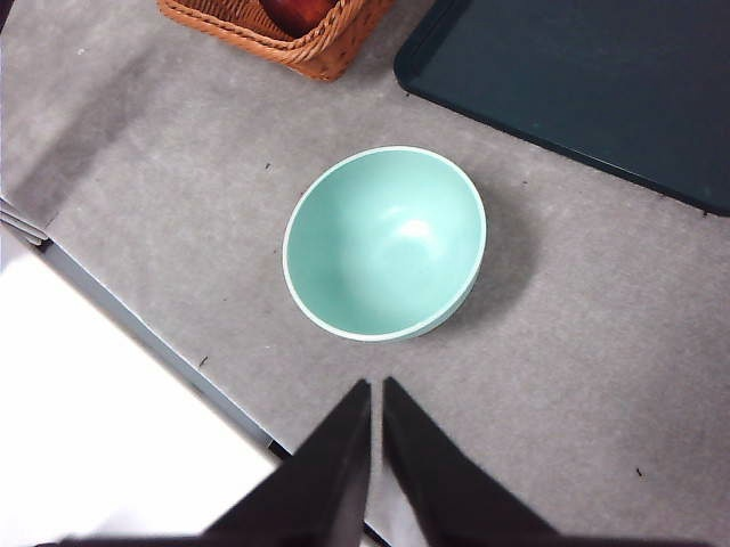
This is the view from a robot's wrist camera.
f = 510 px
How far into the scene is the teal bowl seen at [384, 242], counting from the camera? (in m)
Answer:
0.343
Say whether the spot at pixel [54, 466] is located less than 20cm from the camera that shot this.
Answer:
No.
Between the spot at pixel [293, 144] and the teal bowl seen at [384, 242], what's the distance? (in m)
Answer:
0.126
